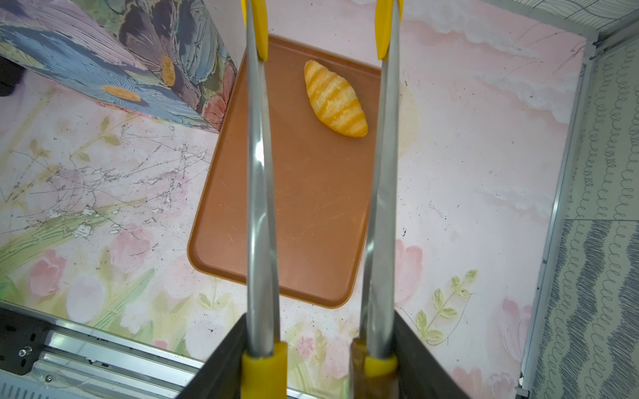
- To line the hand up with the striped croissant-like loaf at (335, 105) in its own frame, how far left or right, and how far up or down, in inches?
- Right by 1.0 in; up by 1.9 in
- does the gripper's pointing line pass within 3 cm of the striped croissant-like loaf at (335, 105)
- No
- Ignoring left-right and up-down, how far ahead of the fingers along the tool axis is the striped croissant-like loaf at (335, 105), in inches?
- 11.8 in
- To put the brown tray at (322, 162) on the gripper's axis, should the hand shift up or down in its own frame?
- Down
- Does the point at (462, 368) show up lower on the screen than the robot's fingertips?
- Yes
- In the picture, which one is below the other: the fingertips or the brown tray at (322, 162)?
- The fingertips
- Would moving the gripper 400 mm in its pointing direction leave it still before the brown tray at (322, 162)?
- No
